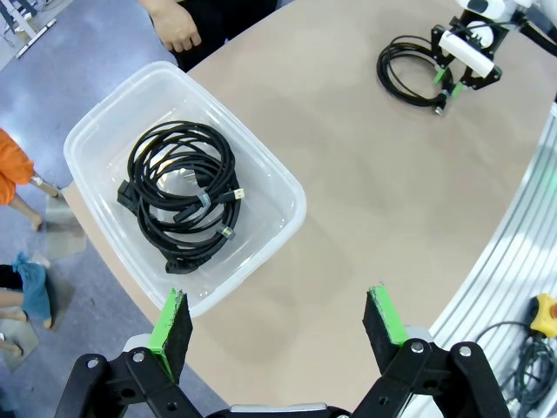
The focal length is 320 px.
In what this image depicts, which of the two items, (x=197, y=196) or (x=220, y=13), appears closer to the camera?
(x=197, y=196)

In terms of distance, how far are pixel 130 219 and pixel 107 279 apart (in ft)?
3.663

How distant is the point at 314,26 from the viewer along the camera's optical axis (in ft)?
1.833

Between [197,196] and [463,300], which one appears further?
[463,300]

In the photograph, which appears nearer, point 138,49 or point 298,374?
point 298,374

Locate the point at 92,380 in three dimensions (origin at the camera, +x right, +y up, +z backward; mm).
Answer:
(-58, -52, -78)

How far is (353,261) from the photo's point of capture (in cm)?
43.3

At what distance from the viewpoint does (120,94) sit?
406mm

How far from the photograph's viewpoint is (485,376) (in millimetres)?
74

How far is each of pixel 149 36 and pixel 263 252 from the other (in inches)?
81.49

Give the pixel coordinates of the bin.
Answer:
[261, 178]

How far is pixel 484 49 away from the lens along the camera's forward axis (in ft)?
1.056

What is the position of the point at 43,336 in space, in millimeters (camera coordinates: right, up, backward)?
(-1255, -651, -1285)

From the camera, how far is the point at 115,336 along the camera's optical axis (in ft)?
4.193

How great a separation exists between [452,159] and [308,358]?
0.388 meters

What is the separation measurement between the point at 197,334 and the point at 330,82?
0.463 meters

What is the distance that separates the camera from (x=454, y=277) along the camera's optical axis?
0.417 metres

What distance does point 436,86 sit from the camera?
0.509 meters
